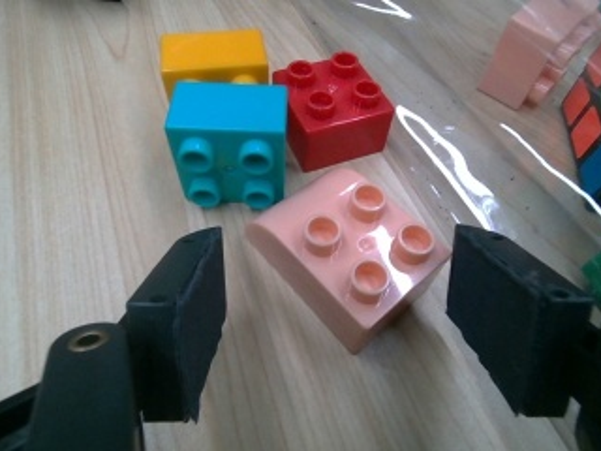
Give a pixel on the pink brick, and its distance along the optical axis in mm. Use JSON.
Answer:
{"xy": [348, 269], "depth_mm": 97}

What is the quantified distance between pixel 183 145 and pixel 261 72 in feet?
0.11

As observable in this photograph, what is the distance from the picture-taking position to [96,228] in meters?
0.12

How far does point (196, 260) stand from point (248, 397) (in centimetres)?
4.3

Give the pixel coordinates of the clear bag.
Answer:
(489, 141)

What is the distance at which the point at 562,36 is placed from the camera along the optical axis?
0.14 meters

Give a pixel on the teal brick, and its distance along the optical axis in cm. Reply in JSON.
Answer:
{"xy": [226, 141], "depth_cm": 10.8}

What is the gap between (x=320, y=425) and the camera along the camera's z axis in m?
0.10

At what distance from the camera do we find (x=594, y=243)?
0.419 feet

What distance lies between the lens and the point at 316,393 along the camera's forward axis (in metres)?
0.10

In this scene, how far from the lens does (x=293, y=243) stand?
0.09 meters

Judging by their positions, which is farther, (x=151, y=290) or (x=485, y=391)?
(x=485, y=391)

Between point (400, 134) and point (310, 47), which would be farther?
point (310, 47)

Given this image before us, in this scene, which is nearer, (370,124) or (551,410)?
(551,410)

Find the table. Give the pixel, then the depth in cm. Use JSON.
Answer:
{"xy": [19, 188], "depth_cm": 13.0}

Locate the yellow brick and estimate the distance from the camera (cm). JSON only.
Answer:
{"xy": [213, 59], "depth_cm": 12.0}

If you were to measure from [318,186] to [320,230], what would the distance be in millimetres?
10

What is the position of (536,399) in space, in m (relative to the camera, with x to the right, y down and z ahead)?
(0.039, 0.029, 0.068)

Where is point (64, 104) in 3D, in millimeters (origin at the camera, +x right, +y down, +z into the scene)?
(-88, -45, 152)

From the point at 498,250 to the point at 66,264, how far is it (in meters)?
0.11

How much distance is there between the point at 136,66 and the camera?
16.6 cm

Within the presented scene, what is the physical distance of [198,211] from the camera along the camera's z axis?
0.13m

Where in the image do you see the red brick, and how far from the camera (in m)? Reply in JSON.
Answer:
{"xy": [333, 113], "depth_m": 0.127}
